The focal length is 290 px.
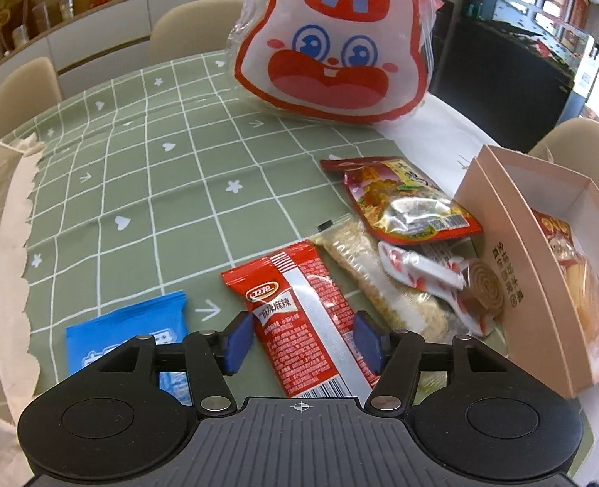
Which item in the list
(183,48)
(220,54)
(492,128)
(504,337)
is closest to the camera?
(504,337)

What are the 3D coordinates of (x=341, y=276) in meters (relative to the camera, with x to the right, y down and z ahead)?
(0.028, 0.022, 0.191)

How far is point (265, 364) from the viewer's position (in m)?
0.154

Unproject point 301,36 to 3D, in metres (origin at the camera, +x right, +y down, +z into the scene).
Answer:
(0.002, -0.200, 0.227)

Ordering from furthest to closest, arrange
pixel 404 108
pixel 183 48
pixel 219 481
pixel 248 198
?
pixel 183 48, pixel 404 108, pixel 248 198, pixel 219 481

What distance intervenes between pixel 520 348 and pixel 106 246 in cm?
31.8

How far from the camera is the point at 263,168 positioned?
0.834 ft

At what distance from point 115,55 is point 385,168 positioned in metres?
1.166

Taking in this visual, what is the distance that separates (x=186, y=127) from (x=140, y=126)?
7.2 centimetres

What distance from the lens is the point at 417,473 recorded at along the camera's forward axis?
38mm

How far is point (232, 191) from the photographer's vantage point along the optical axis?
0.767ft

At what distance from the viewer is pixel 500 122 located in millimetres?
1518

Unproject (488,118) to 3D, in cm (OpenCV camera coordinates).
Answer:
(135.4, -90.7, 159.9)

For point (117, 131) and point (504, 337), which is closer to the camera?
point (504, 337)

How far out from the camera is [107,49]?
0.735m

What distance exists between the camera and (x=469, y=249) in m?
0.206

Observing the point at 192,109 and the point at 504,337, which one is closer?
the point at 504,337

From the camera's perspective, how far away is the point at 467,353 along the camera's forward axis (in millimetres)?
77

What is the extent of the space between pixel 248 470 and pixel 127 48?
126.8 cm

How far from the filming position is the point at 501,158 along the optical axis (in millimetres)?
197

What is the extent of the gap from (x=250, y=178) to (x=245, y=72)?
4.93 inches

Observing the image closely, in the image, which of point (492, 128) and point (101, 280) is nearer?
point (101, 280)

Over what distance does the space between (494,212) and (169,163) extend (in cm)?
29.2
